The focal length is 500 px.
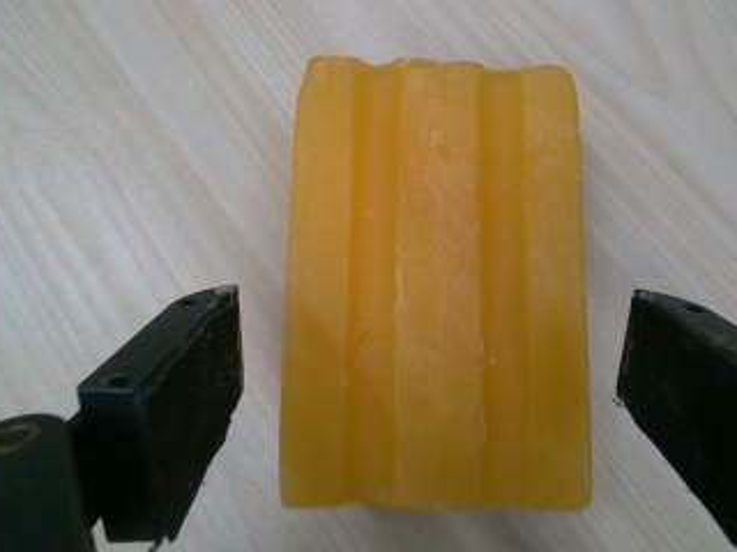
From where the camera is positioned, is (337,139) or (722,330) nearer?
(722,330)

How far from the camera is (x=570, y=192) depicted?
0.117 meters

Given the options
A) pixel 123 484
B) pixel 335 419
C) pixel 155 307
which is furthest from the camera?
pixel 155 307

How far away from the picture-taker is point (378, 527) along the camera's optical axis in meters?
0.138

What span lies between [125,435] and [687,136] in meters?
0.169

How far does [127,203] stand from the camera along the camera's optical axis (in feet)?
0.486

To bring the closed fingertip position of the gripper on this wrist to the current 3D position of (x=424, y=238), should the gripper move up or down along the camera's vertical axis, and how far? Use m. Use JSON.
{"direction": "up", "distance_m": 0.017}

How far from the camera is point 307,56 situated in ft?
0.504

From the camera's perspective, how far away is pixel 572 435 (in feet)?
0.364

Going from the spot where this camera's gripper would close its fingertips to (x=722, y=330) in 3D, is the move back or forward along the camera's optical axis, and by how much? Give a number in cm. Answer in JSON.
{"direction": "back", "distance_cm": 3.6}

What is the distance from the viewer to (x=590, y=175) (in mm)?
150

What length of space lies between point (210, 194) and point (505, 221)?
0.086 meters

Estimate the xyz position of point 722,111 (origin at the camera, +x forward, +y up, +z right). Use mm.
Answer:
(153, 52, 111)

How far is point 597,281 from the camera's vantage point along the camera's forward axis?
146 millimetres

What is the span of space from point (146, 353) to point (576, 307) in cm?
9.0

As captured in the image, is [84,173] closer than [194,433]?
No

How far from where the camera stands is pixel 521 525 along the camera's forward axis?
13.8 centimetres

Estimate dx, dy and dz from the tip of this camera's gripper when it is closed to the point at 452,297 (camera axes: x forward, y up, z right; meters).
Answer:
(0.003, 0.004, 0.008)

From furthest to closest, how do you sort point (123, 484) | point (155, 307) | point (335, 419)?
point (155, 307) → point (335, 419) → point (123, 484)

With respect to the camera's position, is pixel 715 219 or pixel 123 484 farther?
pixel 715 219

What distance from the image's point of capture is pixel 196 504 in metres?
0.139

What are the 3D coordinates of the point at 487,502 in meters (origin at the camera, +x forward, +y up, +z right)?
(0.112, -0.051, 0.027)

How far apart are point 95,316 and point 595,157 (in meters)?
0.155

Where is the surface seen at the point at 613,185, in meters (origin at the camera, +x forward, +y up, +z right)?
(0.150, 0.028, 0.075)

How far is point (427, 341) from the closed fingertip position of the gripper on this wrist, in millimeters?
7
